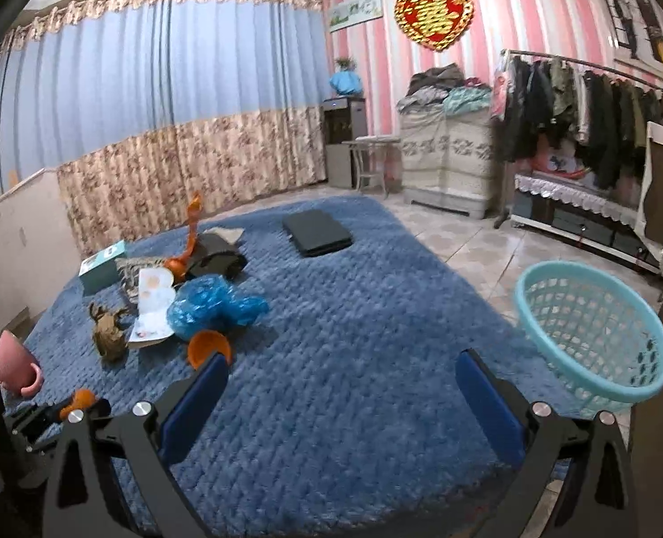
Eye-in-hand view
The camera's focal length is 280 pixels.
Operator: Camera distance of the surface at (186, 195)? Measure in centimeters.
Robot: I'd say 224.2cm.
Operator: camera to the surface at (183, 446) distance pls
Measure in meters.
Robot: Roughly 0.063m from the viewpoint.
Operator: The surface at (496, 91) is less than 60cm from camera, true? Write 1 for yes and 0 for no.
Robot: 0
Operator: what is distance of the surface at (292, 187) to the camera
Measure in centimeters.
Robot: 299.2cm.
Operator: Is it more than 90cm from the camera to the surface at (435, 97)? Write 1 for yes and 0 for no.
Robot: 1
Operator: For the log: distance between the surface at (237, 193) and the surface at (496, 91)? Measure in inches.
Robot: approx 97.6in
